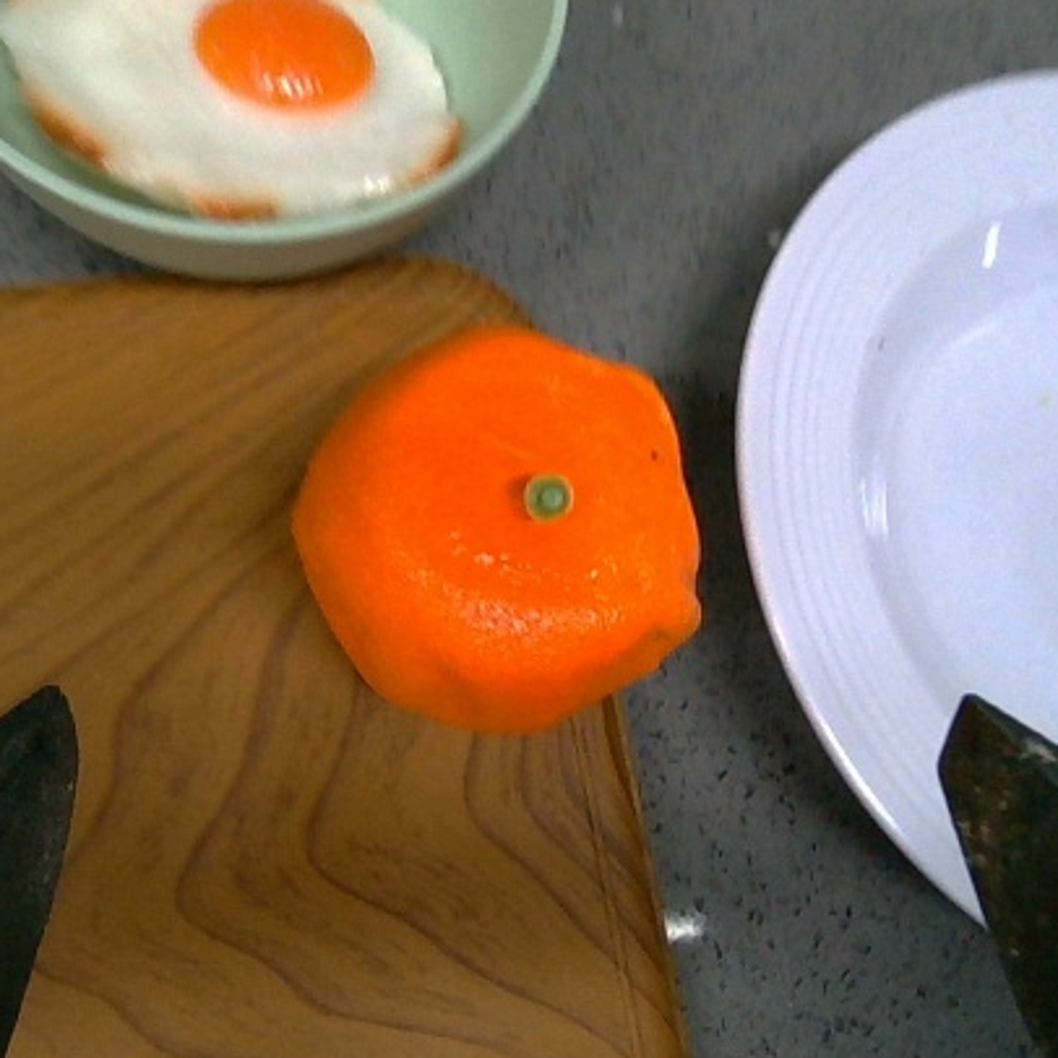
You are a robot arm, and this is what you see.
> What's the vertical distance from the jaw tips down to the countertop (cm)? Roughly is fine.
12cm
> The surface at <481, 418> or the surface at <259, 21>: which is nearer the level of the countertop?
the surface at <259, 21>
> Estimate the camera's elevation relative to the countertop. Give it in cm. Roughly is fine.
22cm
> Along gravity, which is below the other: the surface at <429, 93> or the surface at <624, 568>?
the surface at <429, 93>
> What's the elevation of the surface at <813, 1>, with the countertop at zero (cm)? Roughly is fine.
0cm
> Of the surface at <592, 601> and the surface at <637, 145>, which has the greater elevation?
the surface at <592, 601>
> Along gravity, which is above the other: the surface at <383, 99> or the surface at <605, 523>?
the surface at <605, 523>
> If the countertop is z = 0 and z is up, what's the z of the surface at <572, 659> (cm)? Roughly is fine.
6cm
